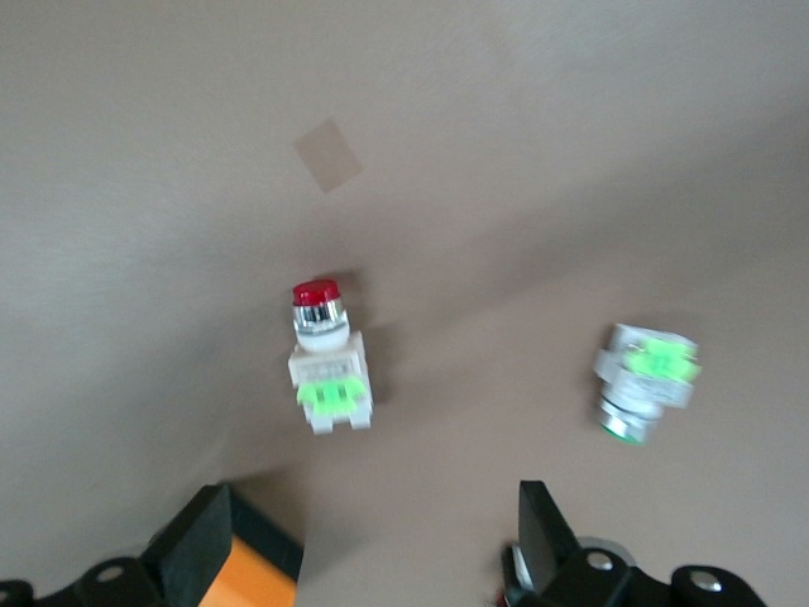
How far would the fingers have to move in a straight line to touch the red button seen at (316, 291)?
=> About 116 millimeters.
